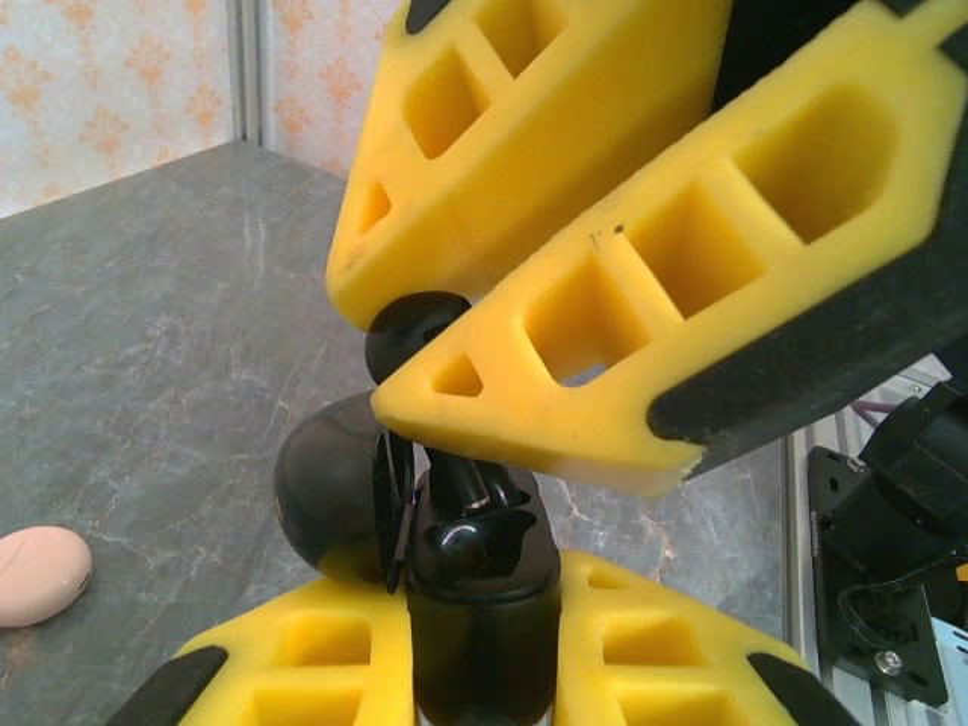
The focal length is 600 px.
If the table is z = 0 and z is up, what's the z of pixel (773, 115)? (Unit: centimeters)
Relative to the table, the height of pixel (773, 115) is 30.3cm.

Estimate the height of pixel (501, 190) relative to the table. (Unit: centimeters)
Pixel (501, 190) is 28.4cm above the table.

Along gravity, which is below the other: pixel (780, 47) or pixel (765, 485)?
The one that's lower is pixel (765, 485).

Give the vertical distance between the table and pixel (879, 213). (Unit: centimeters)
Measured up from the table, pixel (879, 213) is at 30.0cm.

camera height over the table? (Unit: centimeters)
The lens's height over the table is 31.2cm.

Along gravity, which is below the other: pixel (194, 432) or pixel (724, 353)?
Of pixel (194, 432) and pixel (724, 353), pixel (194, 432) is lower.

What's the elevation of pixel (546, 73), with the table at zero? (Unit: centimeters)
Pixel (546, 73) is 29.8cm above the table.

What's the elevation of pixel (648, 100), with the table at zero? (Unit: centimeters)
Relative to the table, the height of pixel (648, 100) is 29.7cm.

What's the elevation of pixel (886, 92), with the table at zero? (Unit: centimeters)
Relative to the table, the height of pixel (886, 92) is 30.7cm.

